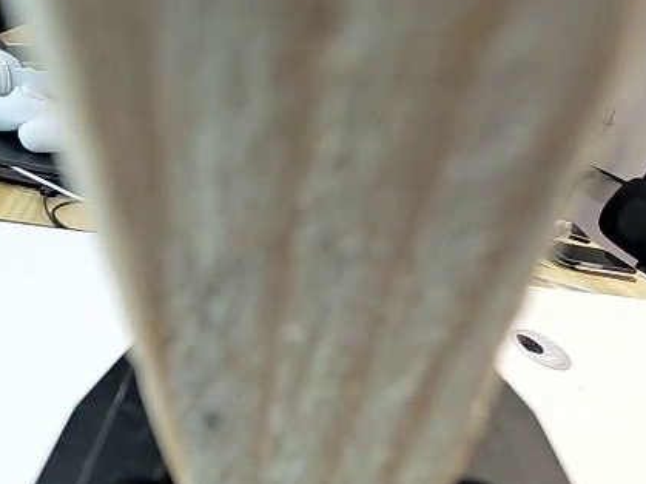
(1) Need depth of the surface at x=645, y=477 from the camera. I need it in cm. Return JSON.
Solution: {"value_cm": 36.3}
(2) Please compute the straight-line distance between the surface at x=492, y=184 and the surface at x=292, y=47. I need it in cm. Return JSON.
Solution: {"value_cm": 2.0}
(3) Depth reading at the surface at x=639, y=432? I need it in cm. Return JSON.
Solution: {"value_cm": 41.4}
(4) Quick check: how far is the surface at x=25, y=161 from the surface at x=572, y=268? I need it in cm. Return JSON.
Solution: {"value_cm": 78.3}
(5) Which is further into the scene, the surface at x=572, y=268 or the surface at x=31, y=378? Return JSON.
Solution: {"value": "surface at x=572, y=268"}
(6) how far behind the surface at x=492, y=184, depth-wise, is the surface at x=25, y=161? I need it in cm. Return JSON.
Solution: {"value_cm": 44.9}
